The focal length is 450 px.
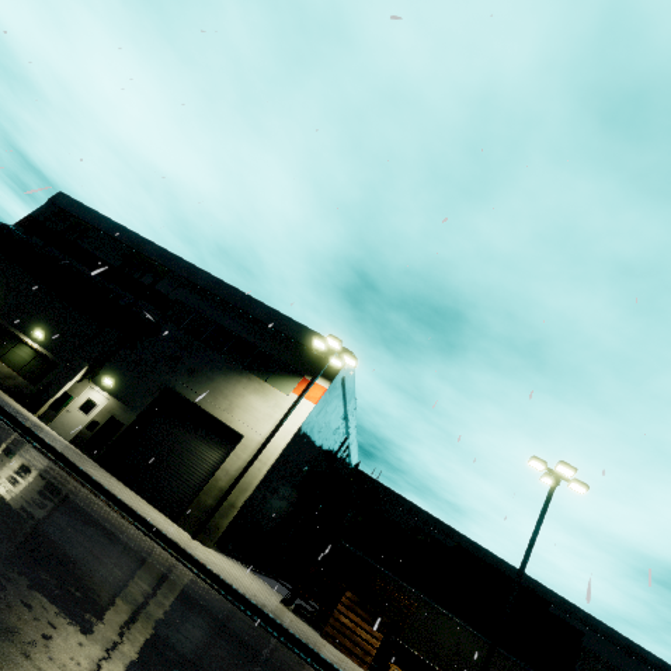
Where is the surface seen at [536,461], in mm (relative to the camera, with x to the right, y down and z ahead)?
(8496, 5317, 18233)

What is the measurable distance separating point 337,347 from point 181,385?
8.36 metres

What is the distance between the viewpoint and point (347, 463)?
3818 centimetres

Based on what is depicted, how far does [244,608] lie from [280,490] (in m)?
12.2

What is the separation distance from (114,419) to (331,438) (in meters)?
12.7

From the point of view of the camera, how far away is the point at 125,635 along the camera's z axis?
18.2ft

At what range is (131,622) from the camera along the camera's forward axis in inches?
239

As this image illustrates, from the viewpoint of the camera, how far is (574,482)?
58.1 feet

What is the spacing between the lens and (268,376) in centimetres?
2357

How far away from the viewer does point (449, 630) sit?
22695mm

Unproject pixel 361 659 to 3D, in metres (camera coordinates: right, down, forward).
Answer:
(1.03, 11.84, 16.60)

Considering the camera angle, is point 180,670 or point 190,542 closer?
point 180,670

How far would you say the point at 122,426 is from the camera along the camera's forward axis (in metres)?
22.5

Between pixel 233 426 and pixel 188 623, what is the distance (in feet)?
48.0

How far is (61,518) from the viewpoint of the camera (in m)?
8.72

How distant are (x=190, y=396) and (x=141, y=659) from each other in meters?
18.7

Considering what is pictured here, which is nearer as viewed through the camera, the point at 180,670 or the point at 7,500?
the point at 180,670

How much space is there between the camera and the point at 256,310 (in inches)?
999

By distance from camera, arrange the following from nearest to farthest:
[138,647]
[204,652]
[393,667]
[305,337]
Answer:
[138,647] → [204,652] → [393,667] → [305,337]

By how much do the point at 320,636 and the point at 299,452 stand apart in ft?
31.3

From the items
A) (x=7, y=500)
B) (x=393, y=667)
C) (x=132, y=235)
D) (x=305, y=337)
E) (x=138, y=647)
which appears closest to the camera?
(x=138, y=647)

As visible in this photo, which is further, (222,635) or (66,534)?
(222,635)

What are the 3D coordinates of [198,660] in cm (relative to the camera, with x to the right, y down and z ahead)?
(-182, 444, 640)
